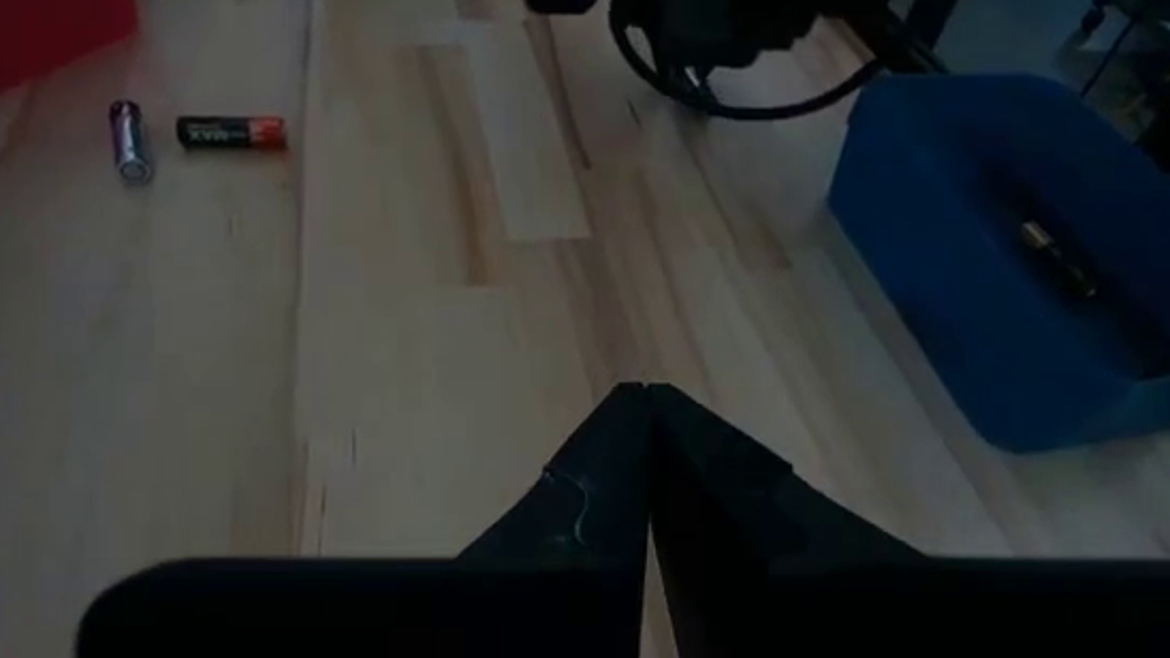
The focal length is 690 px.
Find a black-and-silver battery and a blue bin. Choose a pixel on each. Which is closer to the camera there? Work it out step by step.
Black-and-silver battery: at (124, 114), depth ≈ 33.3 cm
Blue bin: at (978, 152), depth ≈ 38.5 cm
Comparison: 33.3 < 38.5
Answer: black-and-silver battery
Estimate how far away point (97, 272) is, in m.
0.289
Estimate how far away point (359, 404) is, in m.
0.265
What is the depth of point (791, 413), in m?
0.287
